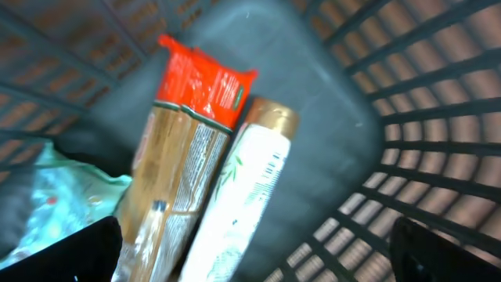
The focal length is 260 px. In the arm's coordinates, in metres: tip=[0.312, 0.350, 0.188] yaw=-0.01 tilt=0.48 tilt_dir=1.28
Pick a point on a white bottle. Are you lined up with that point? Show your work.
White bottle: pixel (246, 188)
Where the gripper would land: (229, 182)
Gap right in the image ≈ 0.014 m
Gap up in the image ≈ -0.004 m
Image right, in the arm's axes = (cos(yaw), sin(yaw)) = (cos(-0.01), sin(-0.01)) = (1.000, -0.010)
Image up, in the arm's axes = (-sin(yaw), cos(yaw)) = (0.010, 1.000)
Move = gap right · image right + gap up · image up = 0.014 · (1.000, -0.010) + (-0.004) · (0.010, 1.000) = (0.014, -0.004) m
New position = tip + move = (0.312, 0.350) + (0.014, -0.004) = (0.326, 0.346) m
Distance to move = √(0.014² + (-0.004)²) = 0.015 m
Lined up (within 0.02 m)? 0.015 < 0.02, so yes
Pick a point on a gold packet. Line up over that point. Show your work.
Gold packet: pixel (188, 149)
Where the gripper would land: (229, 182)
Gap right in the image ≈ -0.034 m
Gap up in the image ≈ 0.028 m
Image right, in the arm's axes = (cos(yaw), sin(yaw)) = (cos(-0.01), sin(-0.01)) = (1.000, -0.010)
Image up, in the arm's axes = (-sin(yaw), cos(yaw)) = (0.010, 1.000)
Move = gap right · image right + gap up · image up = -0.034 · (1.000, -0.010) + 0.028 · (0.010, 1.000) = (-0.034, 0.028) m
New position = tip + move = (0.312, 0.350) + (-0.034, 0.028) = (0.278, 0.378) m
Distance to move = √((-0.034)² + 0.028²) = 0.044 m
Already lined up (within 0.02 m)? 0.044 ≥ 0.02, so no
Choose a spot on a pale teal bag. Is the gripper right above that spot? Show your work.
Pale teal bag: pixel (54, 195)
Where the gripper would land: (229, 182)
Gap right in the image ≈ -0.144 m
Gap up in the image ≈ -0.012 m
Image right, in the arm's axes = (cos(yaw), sin(yaw)) = (cos(-0.01), sin(-0.01)) = (1.000, -0.010)
Image up, in the arm's axes = (-sin(yaw), cos(yaw)) = (0.010, 1.000)
Move = gap right · image right + gap up · image up = -0.144 · (1.000, -0.010) + (-0.012) · (0.010, 1.000) = (-0.144, -0.011) m
New position = tip + move = (0.312, 0.350) + (-0.144, -0.011) = (0.168, 0.339) m
Distance to move = √((-0.144)² + (-0.011)²) = 0.144 m
Lined up (within 0.02 m)? 0.144 ≥ 0.02, so no
